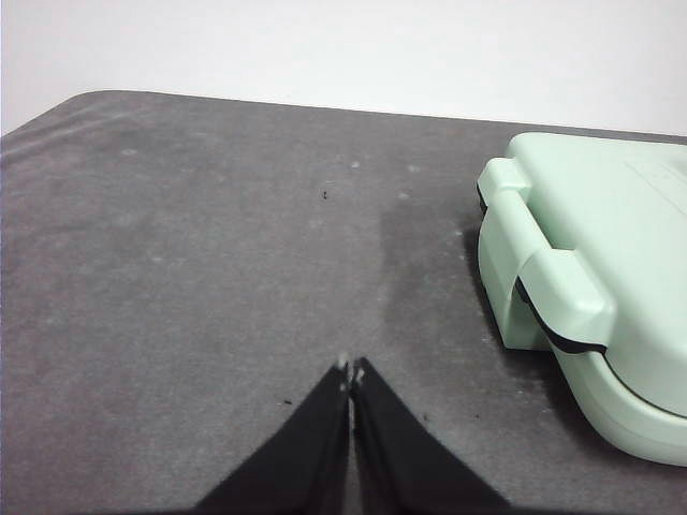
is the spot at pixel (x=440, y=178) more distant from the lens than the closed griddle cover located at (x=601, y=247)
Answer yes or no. Yes.
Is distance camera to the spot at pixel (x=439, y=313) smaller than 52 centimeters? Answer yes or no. Yes.
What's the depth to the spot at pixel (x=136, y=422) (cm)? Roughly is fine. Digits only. 24
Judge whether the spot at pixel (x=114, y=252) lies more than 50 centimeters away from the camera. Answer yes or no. No.
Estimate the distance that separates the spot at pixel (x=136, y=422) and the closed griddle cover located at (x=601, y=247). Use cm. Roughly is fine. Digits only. 24
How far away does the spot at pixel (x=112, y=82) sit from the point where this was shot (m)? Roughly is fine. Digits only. 0.66
